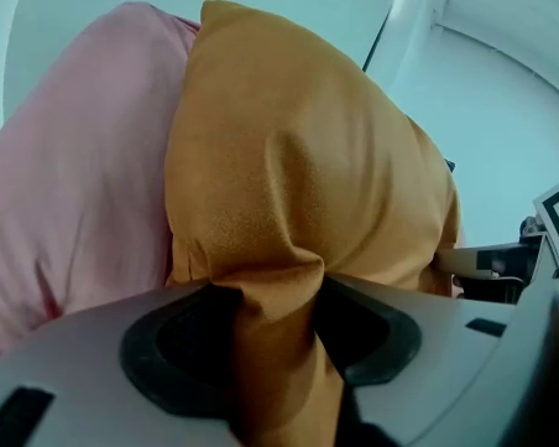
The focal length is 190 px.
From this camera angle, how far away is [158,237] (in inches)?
5.84

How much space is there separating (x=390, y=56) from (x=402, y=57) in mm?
93

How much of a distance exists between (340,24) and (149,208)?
3.796 ft

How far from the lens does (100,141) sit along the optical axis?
87mm

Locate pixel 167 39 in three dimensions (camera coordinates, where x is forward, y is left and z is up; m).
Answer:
(0.116, 0.116, 0.188)

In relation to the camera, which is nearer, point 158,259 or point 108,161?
point 108,161

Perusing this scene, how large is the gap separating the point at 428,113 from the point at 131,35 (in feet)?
7.956

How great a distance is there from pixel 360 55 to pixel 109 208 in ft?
5.072

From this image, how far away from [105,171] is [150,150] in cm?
4.3

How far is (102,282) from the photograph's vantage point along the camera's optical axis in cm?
9.9

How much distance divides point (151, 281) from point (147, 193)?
78 millimetres

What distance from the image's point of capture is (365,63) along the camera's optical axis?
1.035m

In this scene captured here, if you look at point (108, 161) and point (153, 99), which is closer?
point (108, 161)

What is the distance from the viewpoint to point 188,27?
13.5 cm

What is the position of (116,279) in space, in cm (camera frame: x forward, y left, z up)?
(11.2, 11.9, -4.7)

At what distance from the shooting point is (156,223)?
0.145 metres

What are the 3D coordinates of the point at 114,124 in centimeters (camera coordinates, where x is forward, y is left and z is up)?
(9.3, 12.0, 6.7)

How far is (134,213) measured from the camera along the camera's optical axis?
122 mm

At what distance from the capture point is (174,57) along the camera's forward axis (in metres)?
0.126

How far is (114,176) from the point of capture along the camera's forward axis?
0.332 ft

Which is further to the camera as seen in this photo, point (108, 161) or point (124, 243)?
point (124, 243)
